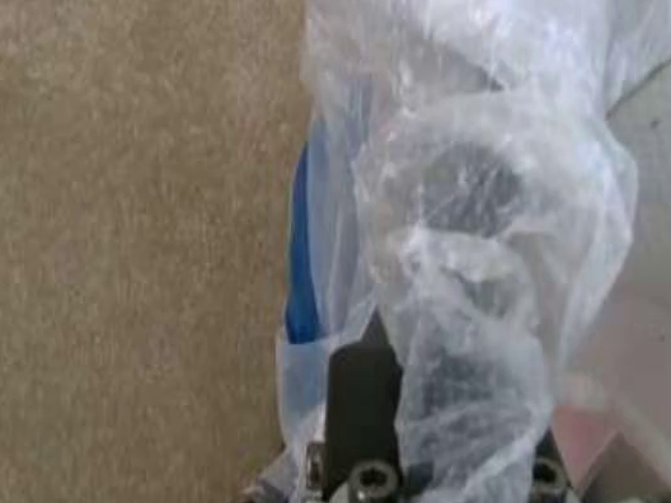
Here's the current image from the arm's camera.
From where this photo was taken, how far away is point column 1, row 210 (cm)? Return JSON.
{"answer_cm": 36.8}
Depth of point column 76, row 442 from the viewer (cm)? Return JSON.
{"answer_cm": 34.0}
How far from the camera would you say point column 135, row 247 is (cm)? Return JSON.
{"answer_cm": 37.5}
